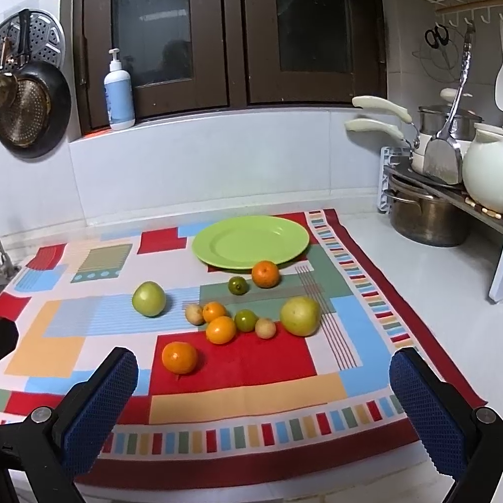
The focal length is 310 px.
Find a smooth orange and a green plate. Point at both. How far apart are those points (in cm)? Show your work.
Smooth orange: pixel (222, 329), depth ≈ 35.8 cm
Green plate: pixel (233, 244), depth ≈ 59.6 cm
Gap across the image ≈ 11.2 cm
Depth gap = 59.6 − 35.8 = 23.8 cm
Straight-line distance = √(gap across the image² + depth gap²) = √(11.2² + 23.8²) = 26.3 cm
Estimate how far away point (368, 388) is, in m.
0.292
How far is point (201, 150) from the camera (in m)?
0.620
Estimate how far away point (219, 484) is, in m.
0.208
